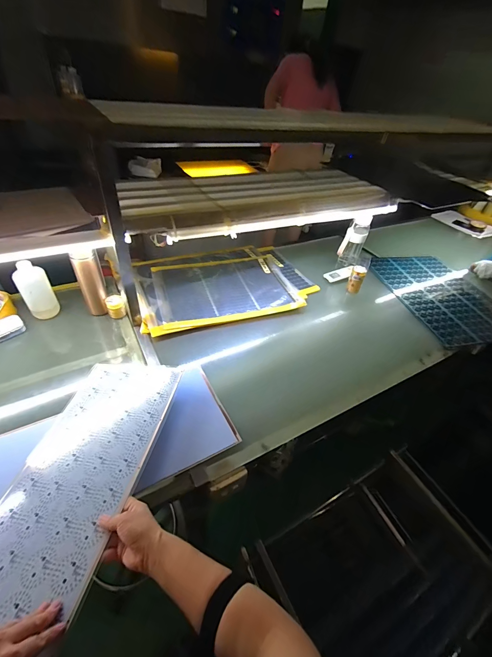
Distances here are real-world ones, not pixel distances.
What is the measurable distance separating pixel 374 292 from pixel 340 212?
2.328 feet

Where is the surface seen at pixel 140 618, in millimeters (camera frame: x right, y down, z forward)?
(-430, 1185, 1193)

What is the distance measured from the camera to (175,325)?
2.896 feet

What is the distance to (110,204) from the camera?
639mm

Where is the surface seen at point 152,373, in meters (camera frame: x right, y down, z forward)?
(-0.249, 0.117, 0.773)

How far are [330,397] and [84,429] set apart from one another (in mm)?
621

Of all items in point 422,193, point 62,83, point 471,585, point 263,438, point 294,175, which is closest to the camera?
point 263,438

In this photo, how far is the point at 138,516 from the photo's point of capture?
42.9cm

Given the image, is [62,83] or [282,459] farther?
[62,83]

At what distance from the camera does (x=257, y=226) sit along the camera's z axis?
86.1 cm

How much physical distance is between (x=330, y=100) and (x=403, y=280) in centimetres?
157.6

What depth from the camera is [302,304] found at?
1.038 metres

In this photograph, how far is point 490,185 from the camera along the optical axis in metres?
1.457

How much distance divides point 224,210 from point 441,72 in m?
1.505

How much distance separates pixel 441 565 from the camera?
32.96 inches

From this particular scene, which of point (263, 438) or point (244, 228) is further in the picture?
point (244, 228)

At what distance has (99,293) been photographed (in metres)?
0.878

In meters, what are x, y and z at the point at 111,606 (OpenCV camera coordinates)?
(-0.526, 1.084, 1.142)

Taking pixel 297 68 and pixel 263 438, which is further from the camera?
pixel 297 68

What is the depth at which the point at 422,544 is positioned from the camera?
899mm

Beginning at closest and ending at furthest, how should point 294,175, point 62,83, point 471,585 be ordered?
point 471,585 < point 294,175 < point 62,83

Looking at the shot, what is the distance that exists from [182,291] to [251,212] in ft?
1.200

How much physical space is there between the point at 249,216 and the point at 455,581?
3.794ft
